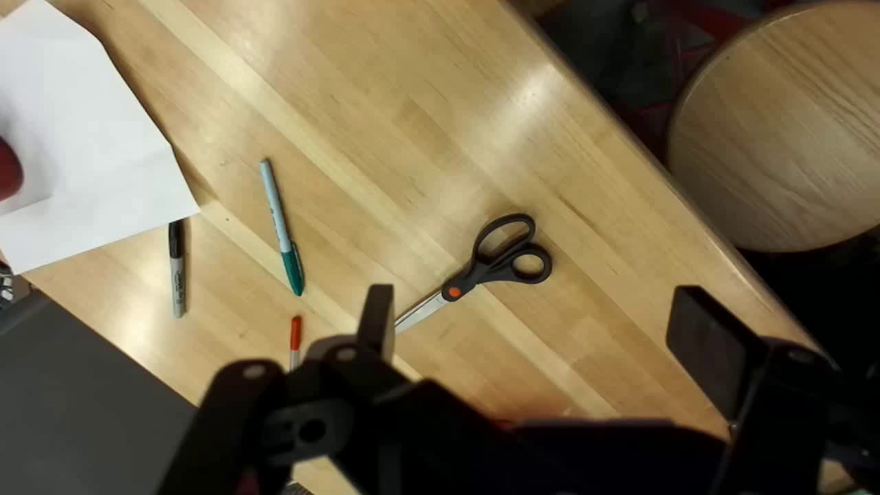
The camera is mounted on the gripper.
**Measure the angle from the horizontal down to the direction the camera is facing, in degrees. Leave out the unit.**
59

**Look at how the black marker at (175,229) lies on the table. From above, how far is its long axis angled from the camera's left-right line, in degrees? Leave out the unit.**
77

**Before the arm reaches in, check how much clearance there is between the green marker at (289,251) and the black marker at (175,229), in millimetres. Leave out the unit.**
108

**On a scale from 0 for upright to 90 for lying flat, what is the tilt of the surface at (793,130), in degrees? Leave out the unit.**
89

